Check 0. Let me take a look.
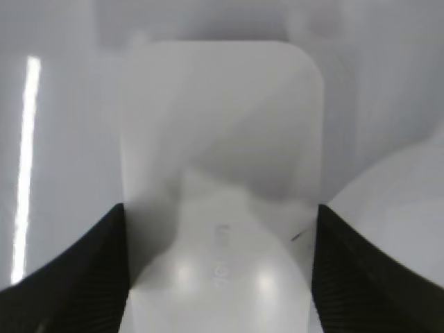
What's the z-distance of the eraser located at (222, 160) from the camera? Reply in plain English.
0.096 meters from the camera.

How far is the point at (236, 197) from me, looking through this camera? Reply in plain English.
It's roughly 0.100 meters from the lens.

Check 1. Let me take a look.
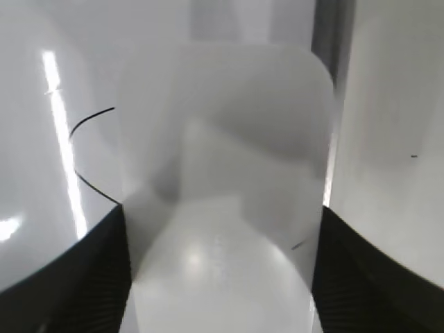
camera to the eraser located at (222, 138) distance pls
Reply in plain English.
That's 0.096 meters.

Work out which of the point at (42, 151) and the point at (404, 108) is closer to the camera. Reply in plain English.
The point at (404, 108) is closer to the camera.

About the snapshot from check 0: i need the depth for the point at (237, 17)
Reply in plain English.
The point at (237, 17) sits about 0.112 meters away.

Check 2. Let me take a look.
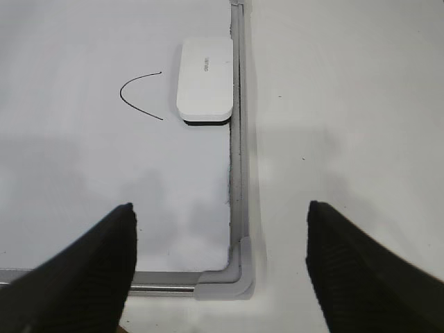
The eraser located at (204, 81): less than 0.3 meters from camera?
no

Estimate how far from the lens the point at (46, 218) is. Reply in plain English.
The camera is 0.318 meters from the point at (46, 218).

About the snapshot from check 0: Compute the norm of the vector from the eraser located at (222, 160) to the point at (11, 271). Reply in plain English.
0.119 meters or so.

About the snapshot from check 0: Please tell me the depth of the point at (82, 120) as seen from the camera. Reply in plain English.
The depth is 0.127 meters.

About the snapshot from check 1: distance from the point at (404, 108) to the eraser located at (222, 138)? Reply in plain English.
Best guess: 0.124 meters.

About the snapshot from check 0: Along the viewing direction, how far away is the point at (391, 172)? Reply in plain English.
I'd say 0.125 meters.

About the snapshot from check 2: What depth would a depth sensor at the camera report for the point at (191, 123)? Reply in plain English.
The depth is 0.379 meters.

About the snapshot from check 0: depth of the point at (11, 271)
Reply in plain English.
0.151 meters.

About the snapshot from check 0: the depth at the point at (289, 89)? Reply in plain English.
0.091 meters from the camera.

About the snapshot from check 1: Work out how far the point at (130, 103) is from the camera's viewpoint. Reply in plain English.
Its depth is about 0.094 meters.

